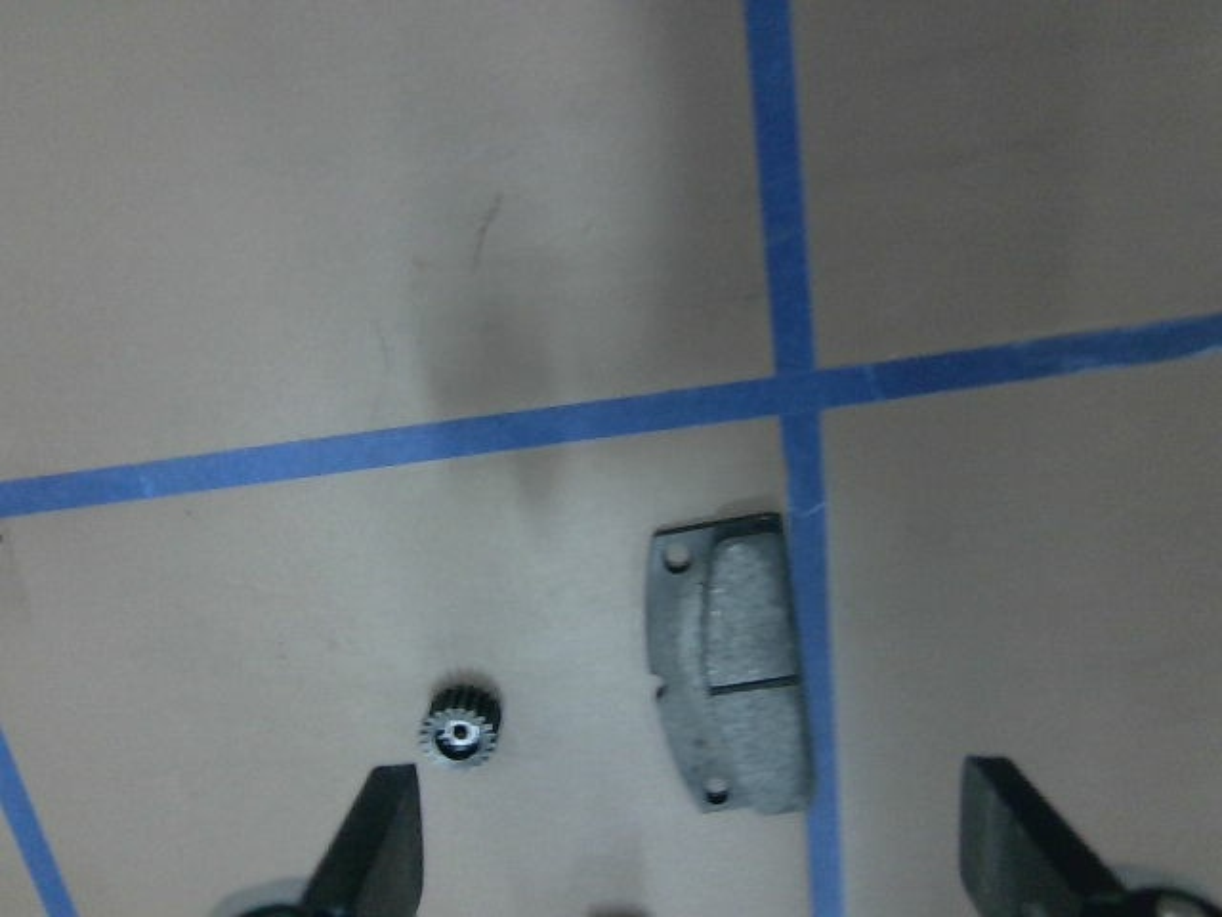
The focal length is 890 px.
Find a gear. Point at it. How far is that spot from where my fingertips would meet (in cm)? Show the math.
Where the fingertips would meet: at (684, 779), depth ≈ 16.0 cm
Gear: at (461, 726), depth ≈ 24.9 cm
Ahead = object depth - fingertip depth = 24.9 - 16.0 = 8.9 cm
Right of the fingertips ≈ -5.6 cm
Down from the fingertips ≈ 1.7 cm
Straight-line distance = sqrt(ahead^2 + right^2 + down^2) = sqrt(8.9^2 + (-5.6)^2 + 1.7^2) = 10.7 cm
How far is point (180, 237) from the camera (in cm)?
21.3
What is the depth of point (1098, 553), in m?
0.23
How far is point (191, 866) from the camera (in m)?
0.27
